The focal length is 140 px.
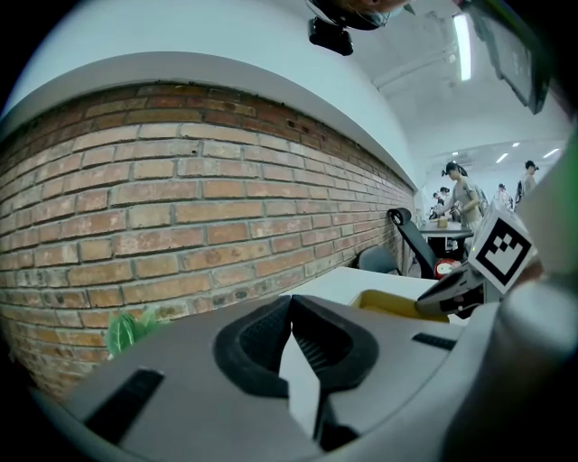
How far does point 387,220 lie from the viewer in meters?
1.01

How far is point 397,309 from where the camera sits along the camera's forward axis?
18.8cm

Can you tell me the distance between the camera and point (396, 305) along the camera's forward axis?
190 mm

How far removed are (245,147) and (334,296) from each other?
0.51m

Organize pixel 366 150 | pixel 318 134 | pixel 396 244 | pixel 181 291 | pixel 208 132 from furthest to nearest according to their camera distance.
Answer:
pixel 396 244 > pixel 366 150 > pixel 318 134 > pixel 208 132 > pixel 181 291

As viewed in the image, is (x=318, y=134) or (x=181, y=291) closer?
(x=181, y=291)

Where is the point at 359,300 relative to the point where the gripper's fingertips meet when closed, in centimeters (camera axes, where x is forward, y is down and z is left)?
(11.7, 8.0, -12.5)

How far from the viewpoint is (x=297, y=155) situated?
0.47 meters

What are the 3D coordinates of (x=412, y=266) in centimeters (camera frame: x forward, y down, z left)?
(173.2, 59.5, -198.0)

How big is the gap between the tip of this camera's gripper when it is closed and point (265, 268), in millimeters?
295

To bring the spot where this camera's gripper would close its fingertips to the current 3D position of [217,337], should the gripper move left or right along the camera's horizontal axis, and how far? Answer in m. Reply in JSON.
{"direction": "left", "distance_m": 0.043}

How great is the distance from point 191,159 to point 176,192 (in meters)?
0.10

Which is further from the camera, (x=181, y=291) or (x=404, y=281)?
(x=404, y=281)

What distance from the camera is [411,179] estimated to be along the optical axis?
143.3 cm

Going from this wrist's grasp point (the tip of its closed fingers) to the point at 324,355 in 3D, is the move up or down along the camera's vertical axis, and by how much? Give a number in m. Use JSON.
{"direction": "down", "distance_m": 0.025}

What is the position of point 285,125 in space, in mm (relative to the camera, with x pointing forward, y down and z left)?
(445, -397, 15)

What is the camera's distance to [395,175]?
1.30 metres

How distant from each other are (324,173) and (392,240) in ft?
3.30

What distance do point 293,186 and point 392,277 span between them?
1.525 feet

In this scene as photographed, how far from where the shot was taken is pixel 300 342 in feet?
0.29

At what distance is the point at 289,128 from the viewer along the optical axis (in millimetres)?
455

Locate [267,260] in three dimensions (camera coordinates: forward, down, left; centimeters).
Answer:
(39.4, 9.0, 6.5)

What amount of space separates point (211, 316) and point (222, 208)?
30.5cm

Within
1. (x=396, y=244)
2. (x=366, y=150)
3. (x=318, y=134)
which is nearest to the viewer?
(x=318, y=134)

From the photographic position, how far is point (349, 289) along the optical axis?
385 millimetres

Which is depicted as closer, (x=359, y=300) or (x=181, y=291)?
(x=359, y=300)

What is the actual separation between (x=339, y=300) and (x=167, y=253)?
1.471 ft
